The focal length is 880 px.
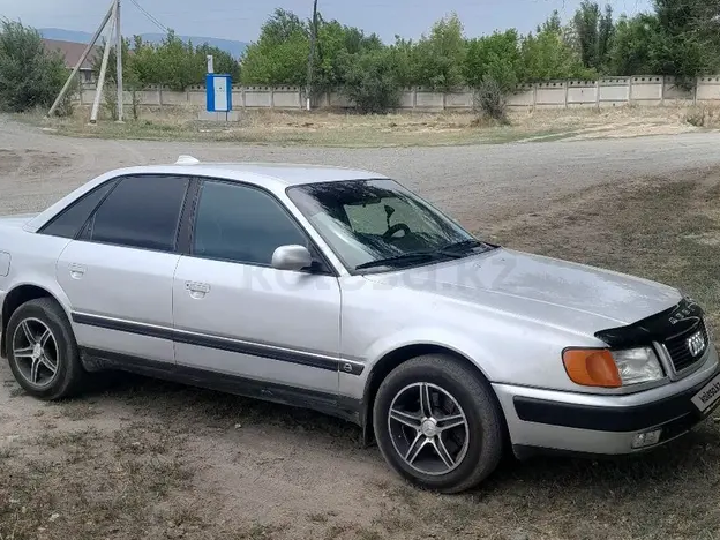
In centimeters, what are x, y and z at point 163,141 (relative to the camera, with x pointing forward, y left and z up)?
(3009, 669, 438)

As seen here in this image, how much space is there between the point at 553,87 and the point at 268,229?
5833cm

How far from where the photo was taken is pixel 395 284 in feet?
14.4

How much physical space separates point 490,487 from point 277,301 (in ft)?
4.68

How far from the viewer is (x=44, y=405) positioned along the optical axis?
555 centimetres

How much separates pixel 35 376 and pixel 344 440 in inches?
82.6

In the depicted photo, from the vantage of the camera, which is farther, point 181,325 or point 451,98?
point 451,98

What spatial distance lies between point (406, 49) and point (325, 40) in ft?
22.2

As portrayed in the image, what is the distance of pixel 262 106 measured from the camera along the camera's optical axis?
63527 mm

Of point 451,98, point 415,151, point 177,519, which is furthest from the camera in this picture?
point 451,98

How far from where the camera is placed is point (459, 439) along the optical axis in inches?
164

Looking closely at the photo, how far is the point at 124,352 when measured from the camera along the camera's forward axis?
5222mm

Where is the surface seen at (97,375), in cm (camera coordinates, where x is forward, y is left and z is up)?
(566, 168, -67)

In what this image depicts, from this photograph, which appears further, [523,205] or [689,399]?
[523,205]

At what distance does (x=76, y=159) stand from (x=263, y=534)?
20.9 m

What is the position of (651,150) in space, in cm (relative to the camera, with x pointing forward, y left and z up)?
(2604, -868, 356)

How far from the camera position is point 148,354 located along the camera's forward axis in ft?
16.8

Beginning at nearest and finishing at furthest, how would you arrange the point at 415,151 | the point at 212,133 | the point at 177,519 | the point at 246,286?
the point at 177,519
the point at 246,286
the point at 415,151
the point at 212,133

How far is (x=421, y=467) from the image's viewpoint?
168 inches

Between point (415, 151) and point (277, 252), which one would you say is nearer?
point (277, 252)

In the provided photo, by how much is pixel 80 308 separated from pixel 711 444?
3.69m

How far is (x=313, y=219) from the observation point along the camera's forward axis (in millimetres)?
4816

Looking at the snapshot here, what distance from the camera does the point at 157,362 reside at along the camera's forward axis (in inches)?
201
